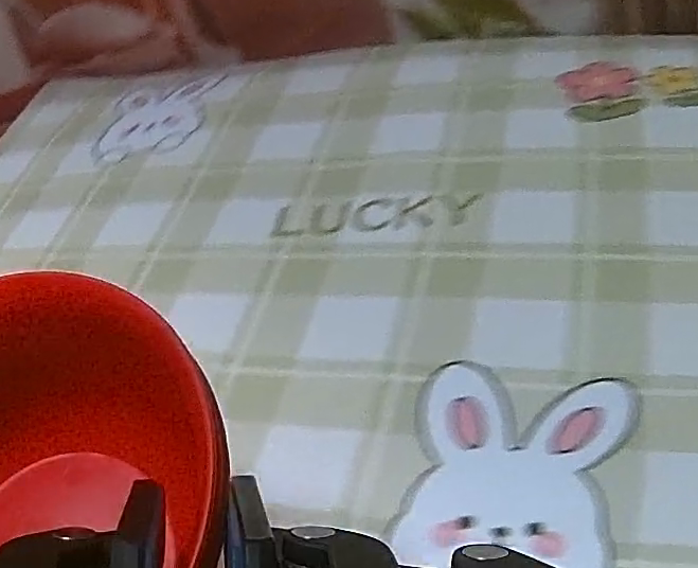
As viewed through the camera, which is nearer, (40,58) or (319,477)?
(319,477)

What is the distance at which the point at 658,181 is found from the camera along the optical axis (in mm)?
327

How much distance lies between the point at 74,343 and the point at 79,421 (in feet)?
0.073

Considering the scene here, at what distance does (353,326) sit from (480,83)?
17.1cm

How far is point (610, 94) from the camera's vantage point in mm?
378

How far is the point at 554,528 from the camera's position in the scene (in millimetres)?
237

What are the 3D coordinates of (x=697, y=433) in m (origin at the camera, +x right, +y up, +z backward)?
(0.118, -0.048, -0.244)

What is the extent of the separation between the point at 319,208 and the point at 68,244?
0.463 ft

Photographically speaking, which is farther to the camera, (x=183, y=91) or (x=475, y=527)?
(x=183, y=91)

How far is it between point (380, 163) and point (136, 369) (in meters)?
0.237

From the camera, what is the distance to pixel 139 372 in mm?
166

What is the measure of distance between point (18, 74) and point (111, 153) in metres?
0.178

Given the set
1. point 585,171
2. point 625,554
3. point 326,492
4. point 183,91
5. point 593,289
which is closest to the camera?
point 625,554

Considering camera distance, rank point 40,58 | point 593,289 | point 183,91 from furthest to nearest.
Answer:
1. point 40,58
2. point 183,91
3. point 593,289

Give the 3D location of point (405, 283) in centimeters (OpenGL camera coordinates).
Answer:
(2.3, 0.0, -32.5)

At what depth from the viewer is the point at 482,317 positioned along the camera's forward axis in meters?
0.301

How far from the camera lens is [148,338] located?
0.156 metres

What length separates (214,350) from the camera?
32.8 cm

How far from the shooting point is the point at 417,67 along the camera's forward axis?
435mm

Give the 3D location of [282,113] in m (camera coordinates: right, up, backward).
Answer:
(-0.036, 0.095, -0.437)

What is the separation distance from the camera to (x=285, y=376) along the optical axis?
308mm

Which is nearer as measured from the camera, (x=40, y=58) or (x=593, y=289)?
(x=593, y=289)

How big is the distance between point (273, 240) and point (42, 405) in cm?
19.5
